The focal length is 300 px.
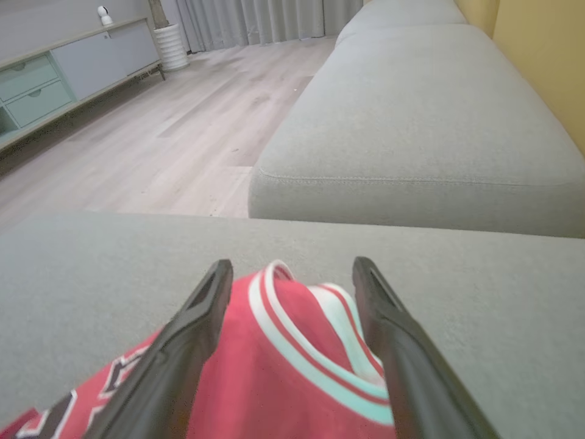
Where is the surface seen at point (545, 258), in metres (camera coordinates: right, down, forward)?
(0.234, 0.036, 0.274)

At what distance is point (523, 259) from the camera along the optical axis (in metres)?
0.276

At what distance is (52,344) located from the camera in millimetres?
268

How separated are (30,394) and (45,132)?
270.5cm

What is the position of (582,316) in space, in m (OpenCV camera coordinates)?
(0.223, 0.074, 0.220)

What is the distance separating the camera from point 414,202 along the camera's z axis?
18.83 inches

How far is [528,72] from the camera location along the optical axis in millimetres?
785

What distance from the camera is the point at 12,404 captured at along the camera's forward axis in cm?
22.6

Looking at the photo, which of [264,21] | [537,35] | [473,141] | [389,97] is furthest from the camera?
[264,21]

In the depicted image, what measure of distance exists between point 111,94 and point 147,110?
89.2 cm

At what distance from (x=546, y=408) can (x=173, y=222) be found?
0.422m

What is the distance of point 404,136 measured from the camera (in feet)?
1.739

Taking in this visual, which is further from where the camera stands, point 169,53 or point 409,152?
point 169,53

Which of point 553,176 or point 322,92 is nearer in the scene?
point 553,176

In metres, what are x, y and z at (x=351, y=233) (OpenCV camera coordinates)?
(0.066, 0.016, 0.340)

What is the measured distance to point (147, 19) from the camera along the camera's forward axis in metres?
2.677

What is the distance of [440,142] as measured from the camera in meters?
0.504

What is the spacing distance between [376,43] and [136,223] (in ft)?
3.333

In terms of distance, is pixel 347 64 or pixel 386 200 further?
pixel 347 64

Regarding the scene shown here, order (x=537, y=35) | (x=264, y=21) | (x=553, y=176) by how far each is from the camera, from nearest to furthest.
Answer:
(x=553, y=176)
(x=537, y=35)
(x=264, y=21)

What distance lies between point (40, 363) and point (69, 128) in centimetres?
254.7

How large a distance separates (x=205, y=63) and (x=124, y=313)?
3.478 meters

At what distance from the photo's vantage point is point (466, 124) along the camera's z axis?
1.753 ft
